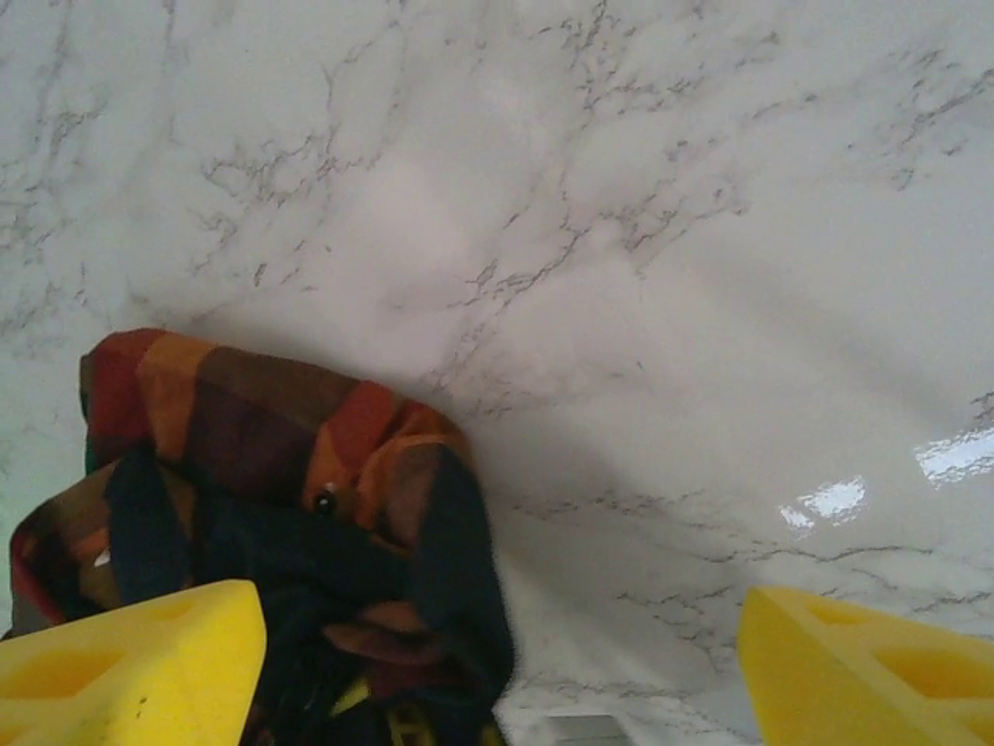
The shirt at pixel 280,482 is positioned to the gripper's left.
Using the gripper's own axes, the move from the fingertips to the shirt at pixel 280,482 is 4.0 inches to the left, 3.5 inches down and 6.4 inches forward.
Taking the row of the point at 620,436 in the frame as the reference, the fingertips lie below it.
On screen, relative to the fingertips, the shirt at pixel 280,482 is higher.
